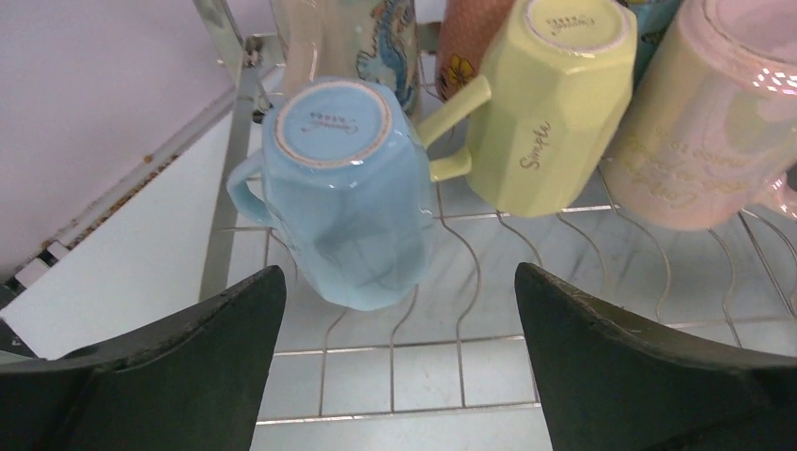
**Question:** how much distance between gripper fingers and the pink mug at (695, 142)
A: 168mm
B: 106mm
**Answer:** A

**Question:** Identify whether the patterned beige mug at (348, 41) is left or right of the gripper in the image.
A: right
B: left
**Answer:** B

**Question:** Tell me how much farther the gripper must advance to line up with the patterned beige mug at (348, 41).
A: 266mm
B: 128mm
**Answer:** B

